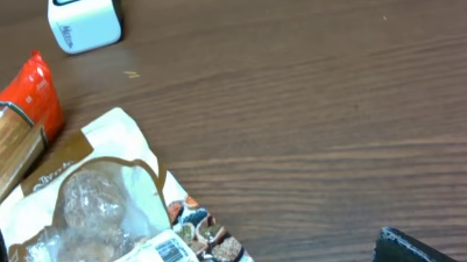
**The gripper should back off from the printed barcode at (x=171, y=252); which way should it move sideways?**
Right.

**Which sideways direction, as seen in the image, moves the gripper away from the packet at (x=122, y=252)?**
Right.

